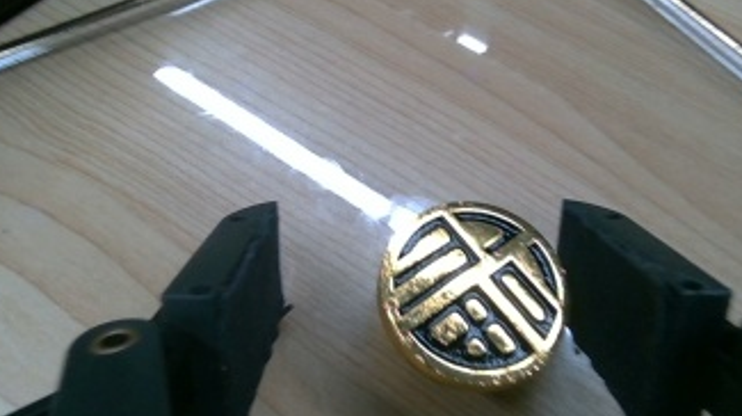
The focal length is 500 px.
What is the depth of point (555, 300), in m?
0.081
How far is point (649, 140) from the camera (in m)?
0.139
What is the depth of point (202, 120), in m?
0.132
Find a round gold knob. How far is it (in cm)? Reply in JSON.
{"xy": [473, 296], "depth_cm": 8.6}
